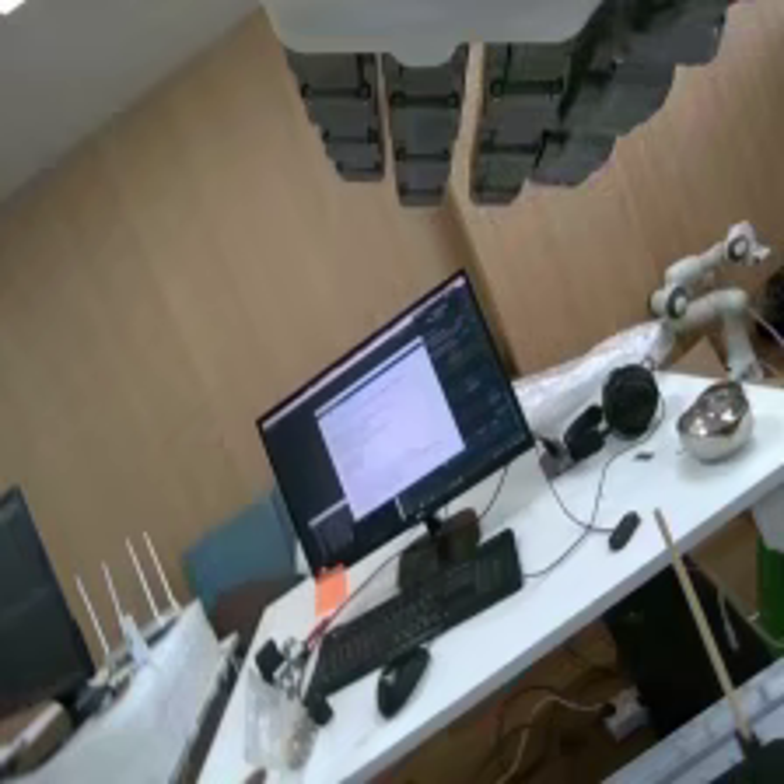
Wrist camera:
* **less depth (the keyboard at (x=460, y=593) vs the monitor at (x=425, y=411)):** the keyboard
